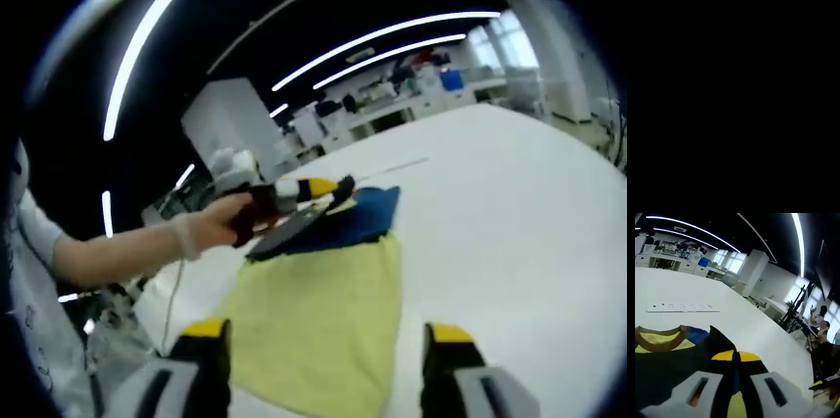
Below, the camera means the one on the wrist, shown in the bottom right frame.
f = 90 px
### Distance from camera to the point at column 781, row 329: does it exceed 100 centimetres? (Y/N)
N

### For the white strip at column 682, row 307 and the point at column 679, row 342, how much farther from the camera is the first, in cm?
Roughly 11.4 centimetres

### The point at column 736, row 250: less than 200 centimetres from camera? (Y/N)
N

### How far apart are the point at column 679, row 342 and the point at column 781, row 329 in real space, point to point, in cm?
Roughly 62.4 centimetres

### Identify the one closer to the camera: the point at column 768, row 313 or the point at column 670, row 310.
The point at column 670, row 310

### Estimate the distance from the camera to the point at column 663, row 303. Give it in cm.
Roughly 22.7 centimetres

